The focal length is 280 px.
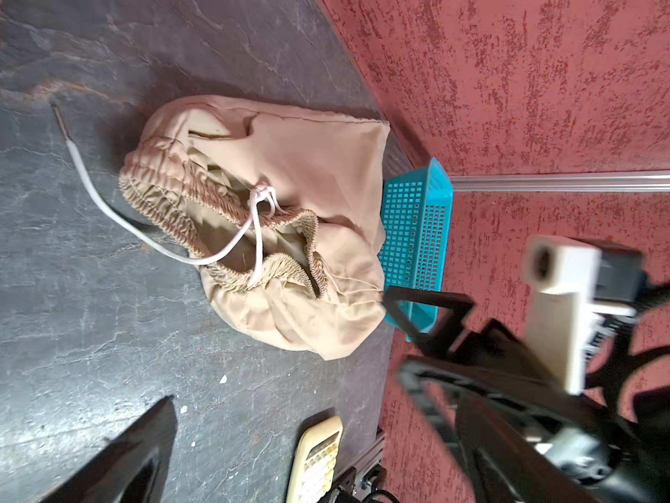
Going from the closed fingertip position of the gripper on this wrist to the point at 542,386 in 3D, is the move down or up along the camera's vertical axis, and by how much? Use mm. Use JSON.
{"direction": "down", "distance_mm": 21}

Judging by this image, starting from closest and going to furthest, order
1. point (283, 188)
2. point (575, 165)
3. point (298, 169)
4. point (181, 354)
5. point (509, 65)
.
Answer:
point (181, 354) < point (283, 188) < point (298, 169) < point (509, 65) < point (575, 165)

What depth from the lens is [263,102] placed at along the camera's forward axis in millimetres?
321

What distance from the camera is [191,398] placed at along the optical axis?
0.28 m

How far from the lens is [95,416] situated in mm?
209

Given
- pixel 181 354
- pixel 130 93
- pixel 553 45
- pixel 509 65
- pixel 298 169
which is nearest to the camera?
pixel 130 93

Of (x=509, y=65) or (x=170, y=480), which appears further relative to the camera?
(x=509, y=65)

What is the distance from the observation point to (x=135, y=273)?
22.3cm

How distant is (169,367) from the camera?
0.846ft

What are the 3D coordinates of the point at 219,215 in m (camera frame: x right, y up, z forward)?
(-0.105, 0.030, 0.248)

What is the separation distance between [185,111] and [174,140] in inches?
0.97

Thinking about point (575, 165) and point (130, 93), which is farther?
point (575, 165)

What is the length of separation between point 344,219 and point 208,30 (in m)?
0.27

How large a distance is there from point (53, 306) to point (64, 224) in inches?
2.10

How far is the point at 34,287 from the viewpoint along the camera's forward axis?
0.17 m

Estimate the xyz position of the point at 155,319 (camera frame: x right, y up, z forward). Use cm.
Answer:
(-16.1, -5.6, 24.2)

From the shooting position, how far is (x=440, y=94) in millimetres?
556

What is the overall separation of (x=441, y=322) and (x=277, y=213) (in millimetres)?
193

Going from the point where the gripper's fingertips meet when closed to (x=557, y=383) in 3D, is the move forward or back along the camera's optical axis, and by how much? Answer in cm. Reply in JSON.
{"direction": "forward", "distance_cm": 8.9}

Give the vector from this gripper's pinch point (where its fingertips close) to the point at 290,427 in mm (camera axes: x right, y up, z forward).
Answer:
(-64, -207, 345)

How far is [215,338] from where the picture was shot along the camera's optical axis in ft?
0.98

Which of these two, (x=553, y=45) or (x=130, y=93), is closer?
(x=130, y=93)

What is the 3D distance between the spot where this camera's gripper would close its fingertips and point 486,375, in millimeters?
113

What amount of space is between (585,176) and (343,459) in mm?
853

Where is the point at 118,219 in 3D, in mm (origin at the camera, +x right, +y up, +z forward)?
(-166, 23, 204)

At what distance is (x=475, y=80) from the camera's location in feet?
1.67

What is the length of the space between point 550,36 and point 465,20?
117mm
